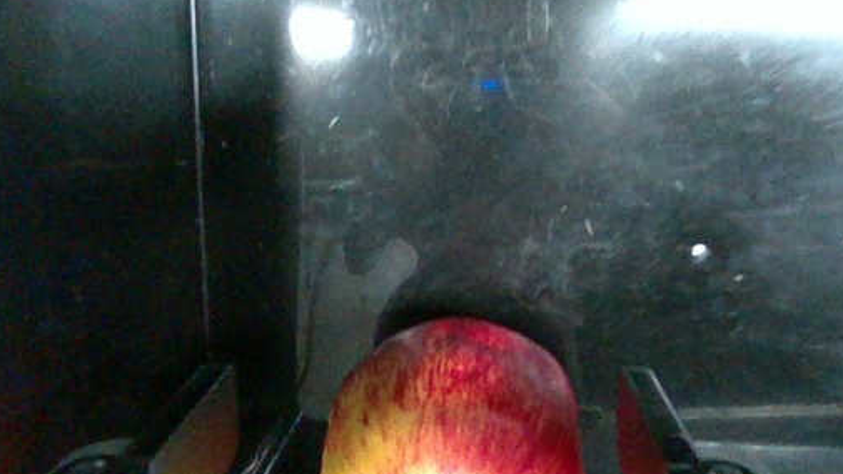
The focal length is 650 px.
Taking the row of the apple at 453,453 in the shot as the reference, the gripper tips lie above it.
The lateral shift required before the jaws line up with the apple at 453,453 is 0.7 cm to the right.
